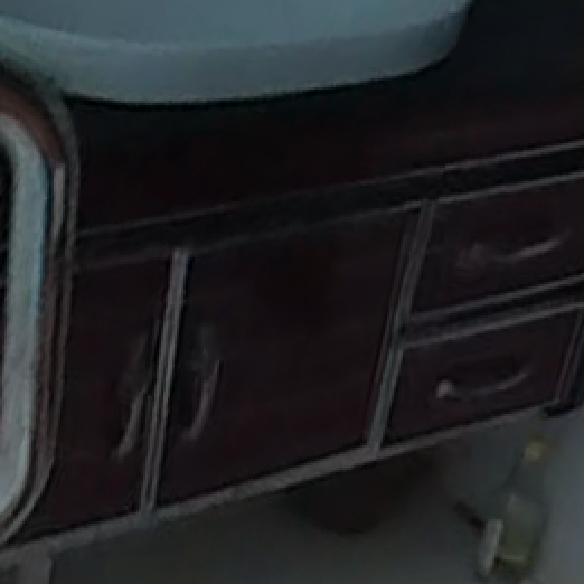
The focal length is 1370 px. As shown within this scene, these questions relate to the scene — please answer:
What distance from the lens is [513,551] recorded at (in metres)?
1.952

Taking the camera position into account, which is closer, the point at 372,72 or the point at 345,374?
the point at 372,72

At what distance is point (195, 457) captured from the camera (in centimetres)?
140.3

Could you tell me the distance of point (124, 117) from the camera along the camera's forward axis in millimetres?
1178

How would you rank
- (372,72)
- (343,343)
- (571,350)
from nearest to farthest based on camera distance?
(372,72) → (343,343) → (571,350)

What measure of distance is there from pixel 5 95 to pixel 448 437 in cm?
120.6

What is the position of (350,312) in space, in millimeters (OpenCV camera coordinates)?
(58, 20, 1408)

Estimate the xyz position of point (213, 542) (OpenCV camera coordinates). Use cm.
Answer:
(-10.2, 32.3, 177.8)

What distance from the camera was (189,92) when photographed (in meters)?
1.186

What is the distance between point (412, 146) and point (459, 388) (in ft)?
1.105

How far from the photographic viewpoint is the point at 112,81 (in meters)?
1.158

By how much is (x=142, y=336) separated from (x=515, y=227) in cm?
42.2

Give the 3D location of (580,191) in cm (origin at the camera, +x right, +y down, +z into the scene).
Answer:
(30.1, -10.7, 147.3)

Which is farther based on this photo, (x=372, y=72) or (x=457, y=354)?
(x=457, y=354)

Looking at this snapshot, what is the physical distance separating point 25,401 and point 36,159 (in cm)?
10.7

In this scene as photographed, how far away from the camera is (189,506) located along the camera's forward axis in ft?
4.669

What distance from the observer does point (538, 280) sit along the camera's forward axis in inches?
59.90

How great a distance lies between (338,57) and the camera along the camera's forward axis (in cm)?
126.3

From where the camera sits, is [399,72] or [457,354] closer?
[399,72]

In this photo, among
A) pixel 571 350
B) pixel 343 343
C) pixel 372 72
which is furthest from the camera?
pixel 571 350

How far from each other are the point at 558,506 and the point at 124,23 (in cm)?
81.4

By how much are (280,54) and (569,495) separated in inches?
32.00

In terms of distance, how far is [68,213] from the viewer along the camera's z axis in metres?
0.504
